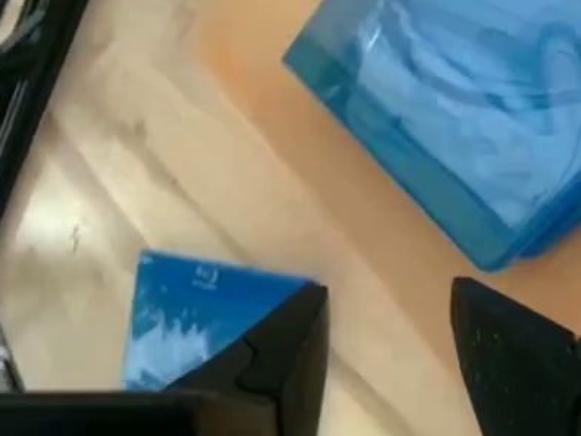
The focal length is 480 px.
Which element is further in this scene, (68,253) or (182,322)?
(68,253)

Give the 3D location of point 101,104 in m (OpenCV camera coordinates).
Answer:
(-0.144, -0.087, 0.384)

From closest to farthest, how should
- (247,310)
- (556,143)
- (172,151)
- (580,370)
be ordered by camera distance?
1. (580,370)
2. (556,143)
3. (247,310)
4. (172,151)

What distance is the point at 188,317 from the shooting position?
0.264 m

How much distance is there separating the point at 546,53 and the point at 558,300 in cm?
8.4

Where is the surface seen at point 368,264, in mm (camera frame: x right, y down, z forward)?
(35, 21, 208)

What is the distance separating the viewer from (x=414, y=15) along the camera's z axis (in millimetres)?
178

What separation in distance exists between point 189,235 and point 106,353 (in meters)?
0.112

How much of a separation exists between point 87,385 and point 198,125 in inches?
7.78

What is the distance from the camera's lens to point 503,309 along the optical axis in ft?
0.272

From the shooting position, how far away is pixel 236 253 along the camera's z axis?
26.5 centimetres

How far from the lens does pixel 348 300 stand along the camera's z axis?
21.3 centimetres

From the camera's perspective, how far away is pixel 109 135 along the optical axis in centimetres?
37.1

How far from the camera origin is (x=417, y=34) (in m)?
0.177

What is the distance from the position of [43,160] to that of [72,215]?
82 mm

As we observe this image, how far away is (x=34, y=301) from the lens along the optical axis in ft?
1.369

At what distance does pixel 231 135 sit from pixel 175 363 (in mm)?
129

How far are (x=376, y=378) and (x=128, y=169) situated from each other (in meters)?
0.233

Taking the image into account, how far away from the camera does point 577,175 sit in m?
0.139

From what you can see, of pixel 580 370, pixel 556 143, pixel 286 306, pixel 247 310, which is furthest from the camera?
pixel 247 310

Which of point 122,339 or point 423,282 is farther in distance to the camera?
point 122,339

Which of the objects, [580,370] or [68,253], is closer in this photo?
[580,370]

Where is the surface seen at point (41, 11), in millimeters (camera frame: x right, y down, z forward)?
(-207, -174, 422)
